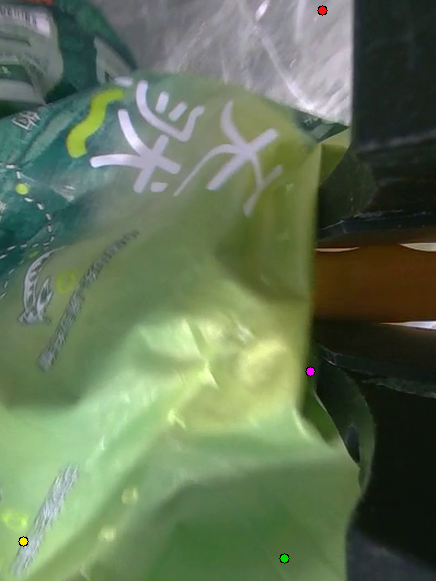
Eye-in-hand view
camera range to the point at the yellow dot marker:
107 millimeters
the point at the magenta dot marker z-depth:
97 millimeters
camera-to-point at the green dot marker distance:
115 millimeters
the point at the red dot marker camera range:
233 millimeters
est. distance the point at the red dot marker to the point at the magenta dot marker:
226 millimeters
